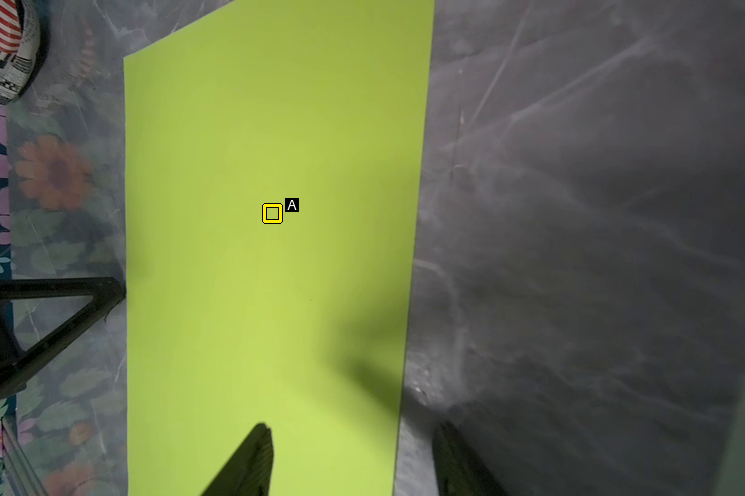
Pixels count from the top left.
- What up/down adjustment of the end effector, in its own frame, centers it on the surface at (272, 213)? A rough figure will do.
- 0.05 meters up.
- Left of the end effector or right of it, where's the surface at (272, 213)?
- Left.
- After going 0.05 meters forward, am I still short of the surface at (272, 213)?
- Yep.
